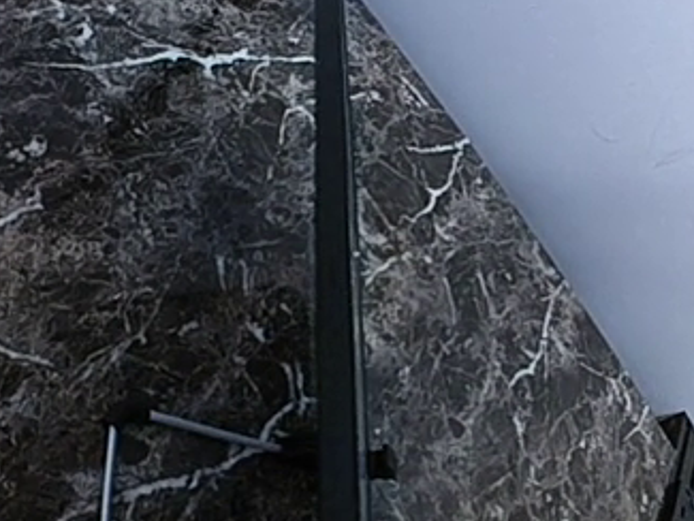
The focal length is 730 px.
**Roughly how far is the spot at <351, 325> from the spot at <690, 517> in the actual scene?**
70.4 centimetres

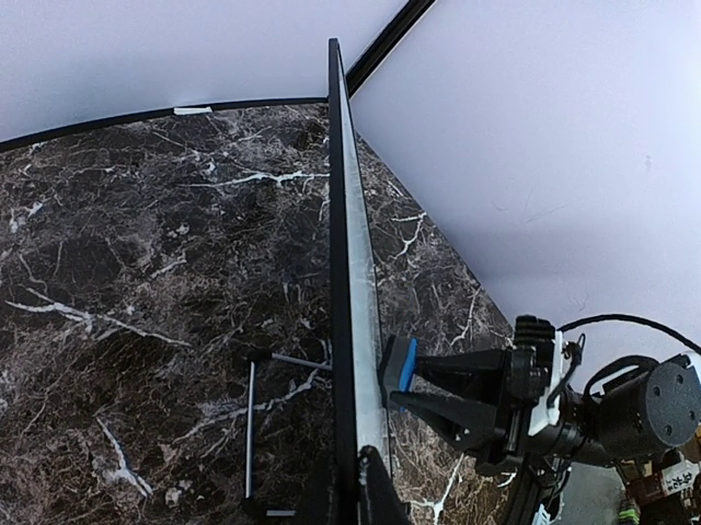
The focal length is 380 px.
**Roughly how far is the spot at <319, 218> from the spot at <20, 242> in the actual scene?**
36.4 centimetres

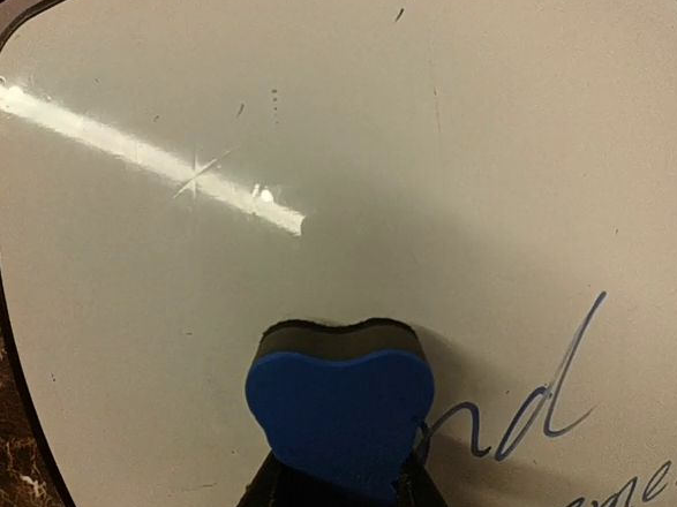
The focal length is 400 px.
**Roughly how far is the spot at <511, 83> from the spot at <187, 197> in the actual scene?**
10.3 centimetres

